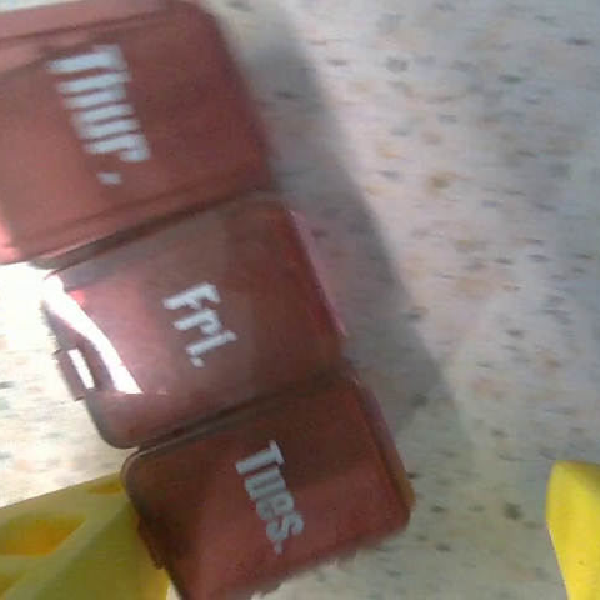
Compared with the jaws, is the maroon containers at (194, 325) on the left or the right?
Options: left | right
left
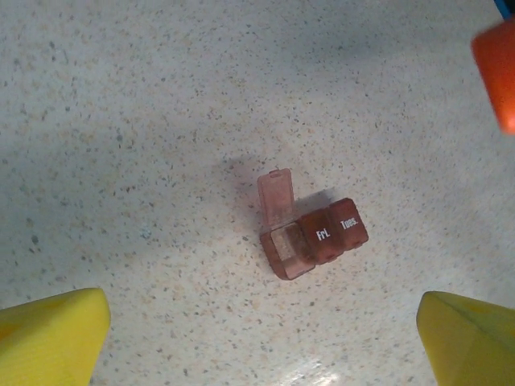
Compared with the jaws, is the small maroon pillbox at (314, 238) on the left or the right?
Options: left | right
right
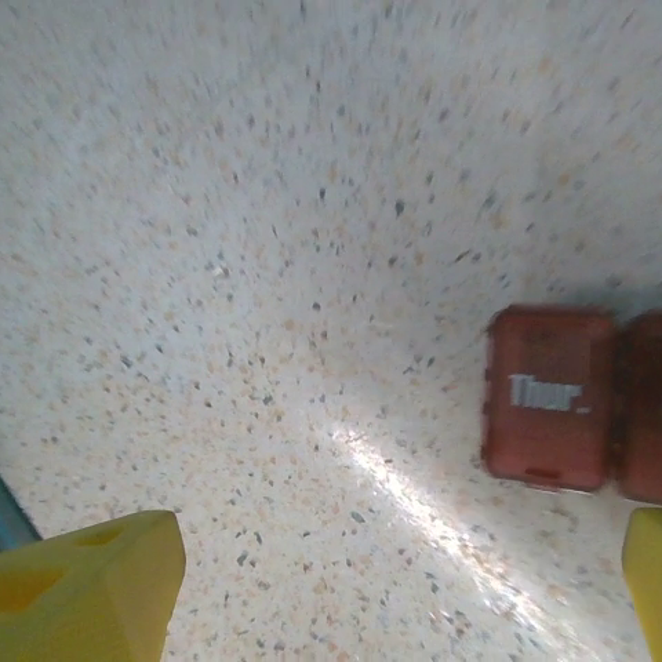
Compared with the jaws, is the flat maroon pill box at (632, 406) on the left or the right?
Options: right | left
right
